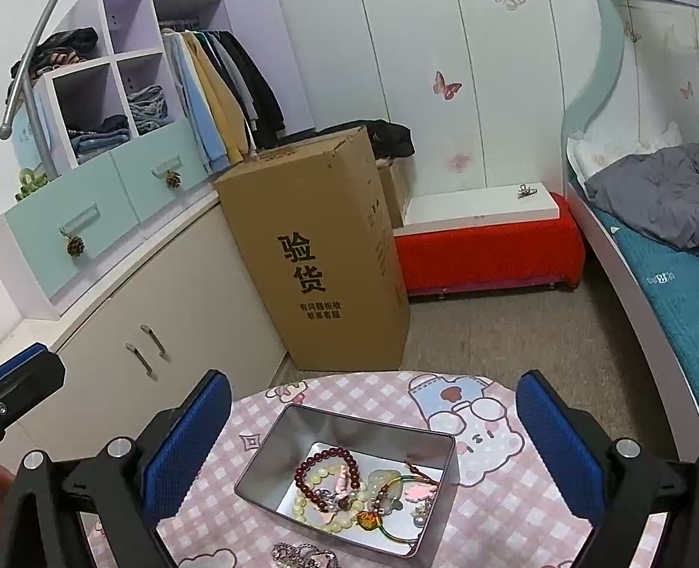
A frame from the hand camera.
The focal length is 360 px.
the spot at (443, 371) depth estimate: 49.3 inches
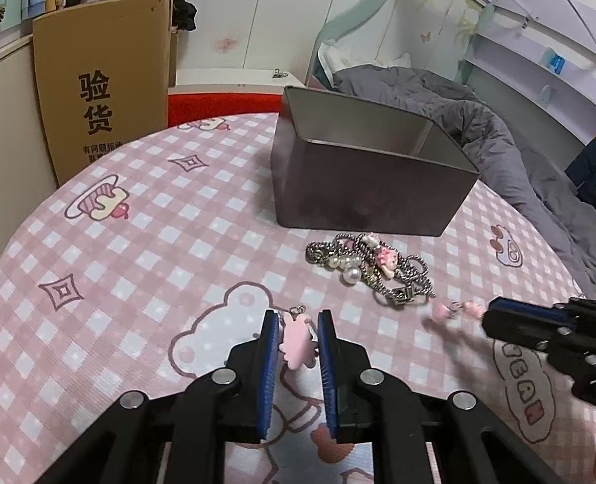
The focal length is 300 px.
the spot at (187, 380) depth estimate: 4.9 inches
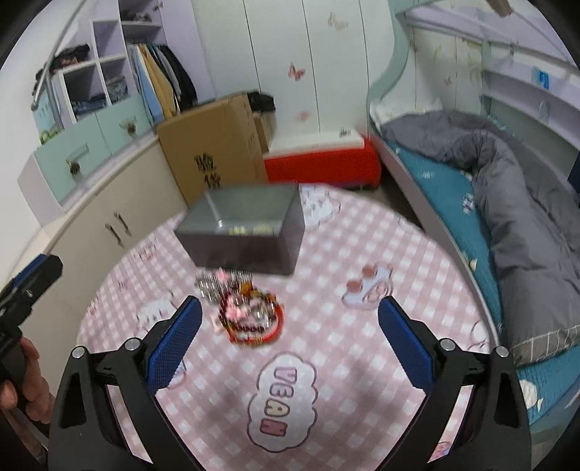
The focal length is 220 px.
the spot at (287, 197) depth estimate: 11.5 inches
